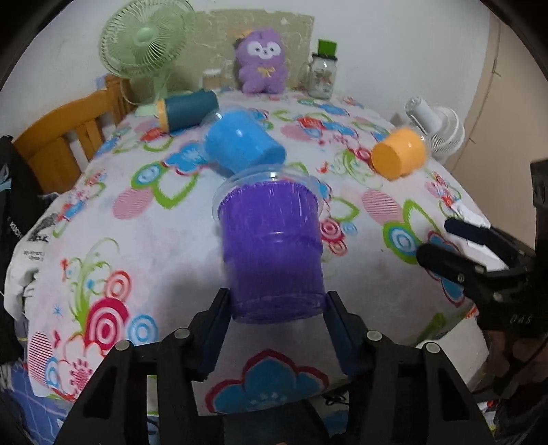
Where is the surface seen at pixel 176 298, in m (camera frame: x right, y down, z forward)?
(-0.074, 0.044, 0.140)

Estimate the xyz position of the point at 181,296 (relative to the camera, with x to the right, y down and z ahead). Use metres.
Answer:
(-0.070, 0.043, 0.142)

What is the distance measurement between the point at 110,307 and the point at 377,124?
1.936 ft

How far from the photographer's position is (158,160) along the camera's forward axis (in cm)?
25.0

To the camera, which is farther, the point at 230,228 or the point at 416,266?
the point at 416,266

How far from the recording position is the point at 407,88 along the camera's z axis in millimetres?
600

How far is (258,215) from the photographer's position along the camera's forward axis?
0.109 meters

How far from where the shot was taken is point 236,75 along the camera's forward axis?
0.489 meters

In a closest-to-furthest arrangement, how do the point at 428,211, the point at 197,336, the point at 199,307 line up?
the point at 197,336, the point at 199,307, the point at 428,211

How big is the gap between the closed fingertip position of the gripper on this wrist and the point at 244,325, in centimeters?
3.2

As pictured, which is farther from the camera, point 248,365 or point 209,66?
point 209,66

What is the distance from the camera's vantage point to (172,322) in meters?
0.129

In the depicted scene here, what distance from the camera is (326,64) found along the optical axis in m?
0.408

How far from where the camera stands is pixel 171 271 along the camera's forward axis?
154 millimetres

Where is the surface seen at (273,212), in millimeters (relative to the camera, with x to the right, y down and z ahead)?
(-1, -14, 109)

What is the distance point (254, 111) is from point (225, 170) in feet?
0.748

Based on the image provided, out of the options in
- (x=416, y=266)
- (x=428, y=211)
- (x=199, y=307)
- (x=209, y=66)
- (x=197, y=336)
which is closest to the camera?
(x=197, y=336)

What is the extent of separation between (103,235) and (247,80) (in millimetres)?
518

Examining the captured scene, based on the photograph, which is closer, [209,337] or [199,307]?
[209,337]

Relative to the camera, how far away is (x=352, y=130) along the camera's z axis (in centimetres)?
35.5

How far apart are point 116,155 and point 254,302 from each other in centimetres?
35.4

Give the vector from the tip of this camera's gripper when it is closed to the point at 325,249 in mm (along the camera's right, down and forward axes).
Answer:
(43, -26, 48)

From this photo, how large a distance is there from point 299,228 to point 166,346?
0.084m

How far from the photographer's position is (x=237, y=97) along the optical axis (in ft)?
1.454

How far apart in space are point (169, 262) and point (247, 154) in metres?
0.118

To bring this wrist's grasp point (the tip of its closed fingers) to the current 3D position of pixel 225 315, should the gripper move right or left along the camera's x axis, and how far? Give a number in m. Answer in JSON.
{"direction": "left", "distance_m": 0.025}

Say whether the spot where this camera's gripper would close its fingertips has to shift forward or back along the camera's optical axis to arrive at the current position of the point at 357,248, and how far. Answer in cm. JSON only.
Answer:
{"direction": "forward", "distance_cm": 5.1}
